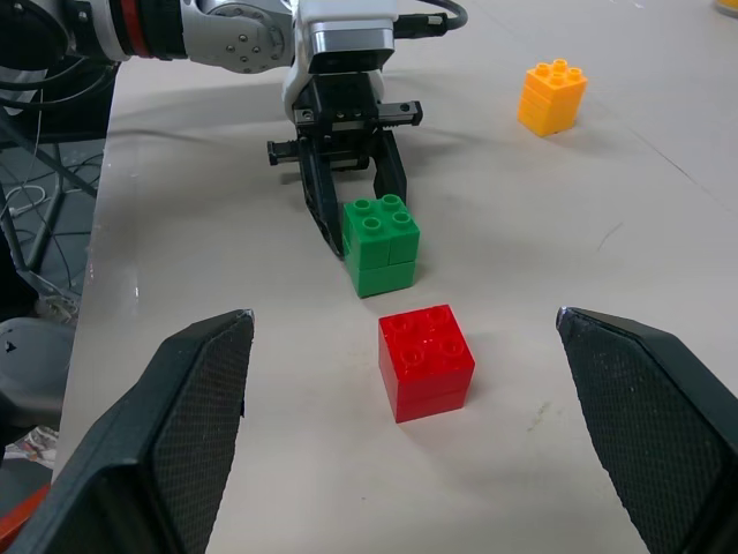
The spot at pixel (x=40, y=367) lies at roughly 41.3 centimetres from the camera.
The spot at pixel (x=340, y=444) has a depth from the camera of 19.1 centimetres.
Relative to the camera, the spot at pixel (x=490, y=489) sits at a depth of 17.8 centimetres.
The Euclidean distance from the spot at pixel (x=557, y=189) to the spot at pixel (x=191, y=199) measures 23.9 centimetres.
